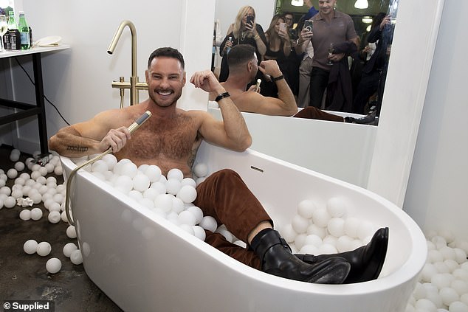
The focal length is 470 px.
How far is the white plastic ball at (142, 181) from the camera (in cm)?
187.1
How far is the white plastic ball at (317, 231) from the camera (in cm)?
181.3
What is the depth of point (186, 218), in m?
1.769
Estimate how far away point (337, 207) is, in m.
1.735
